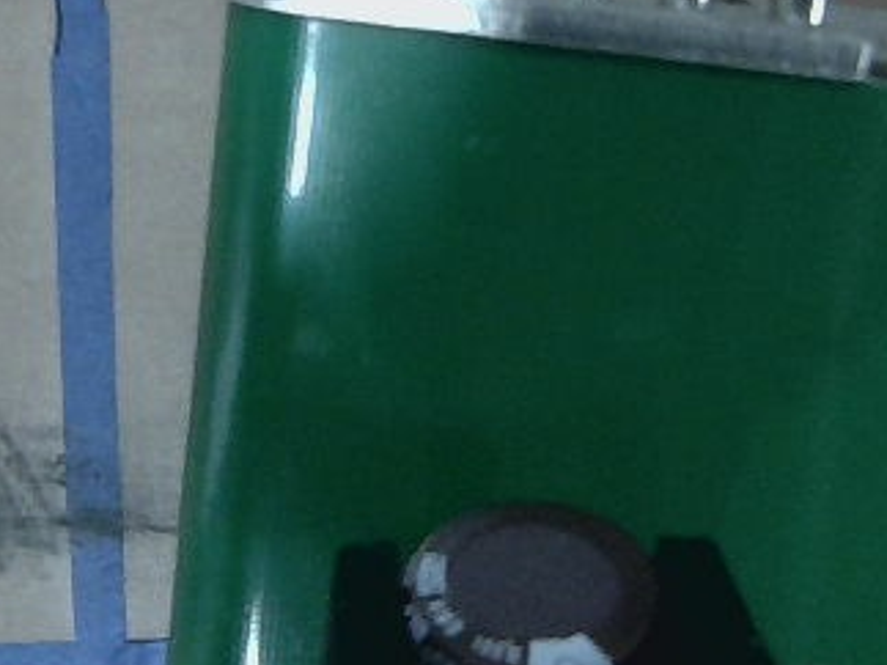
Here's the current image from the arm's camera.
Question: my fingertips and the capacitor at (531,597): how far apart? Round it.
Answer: About 3 centimeters.

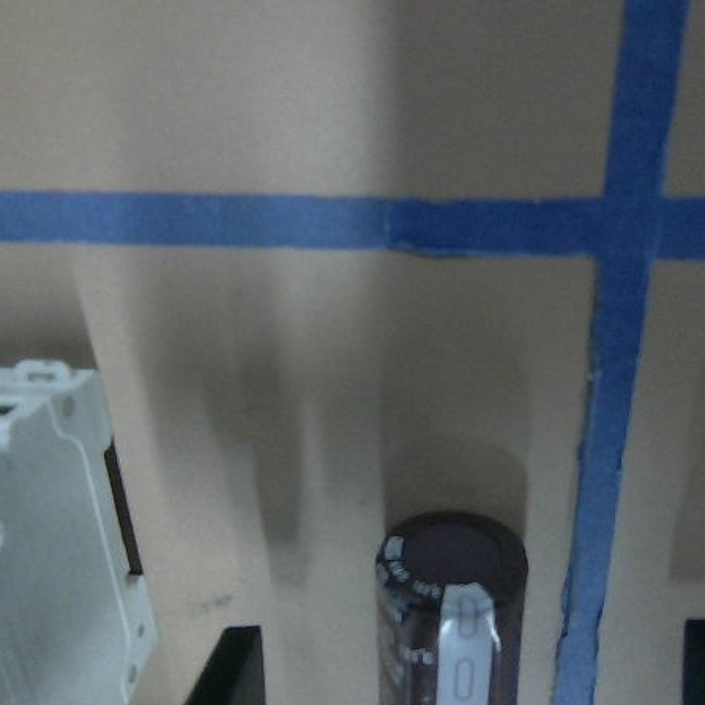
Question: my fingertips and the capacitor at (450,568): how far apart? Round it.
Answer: About 3 centimeters.

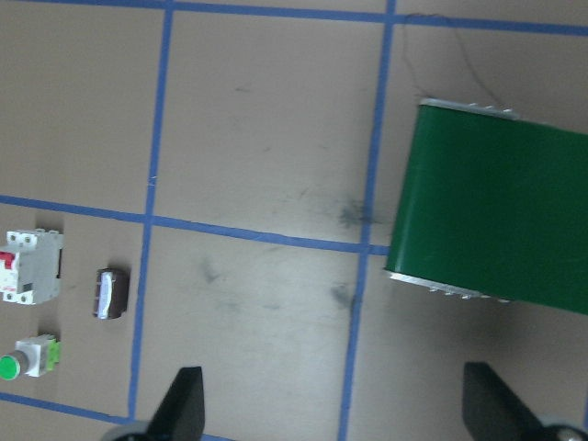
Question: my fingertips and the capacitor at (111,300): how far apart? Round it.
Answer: About 37 centimeters.

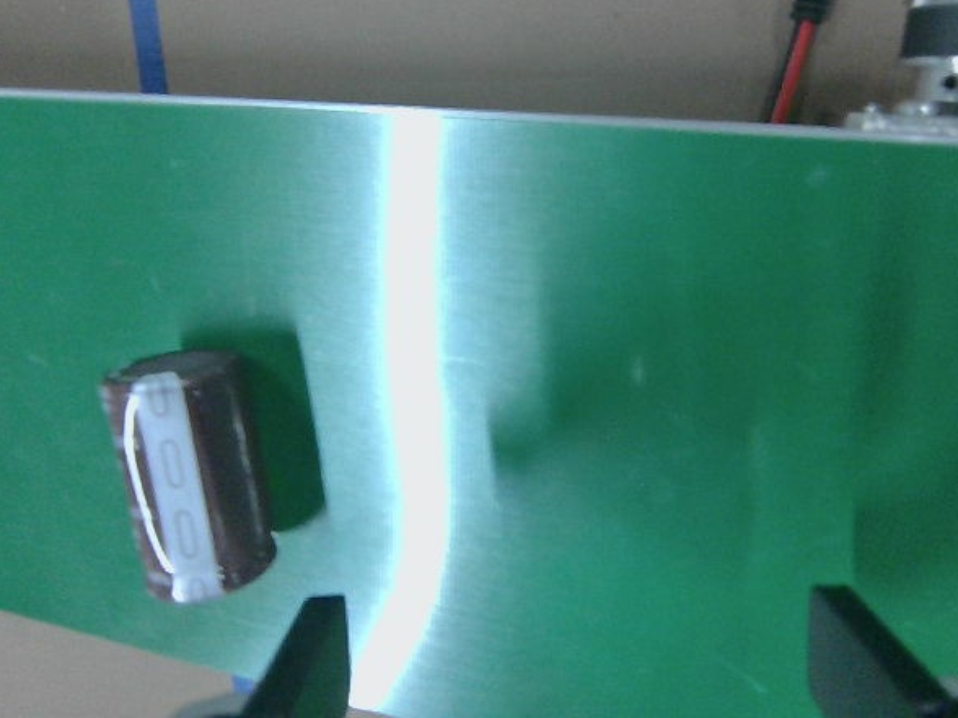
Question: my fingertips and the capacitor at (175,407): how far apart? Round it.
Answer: About 10 centimeters.

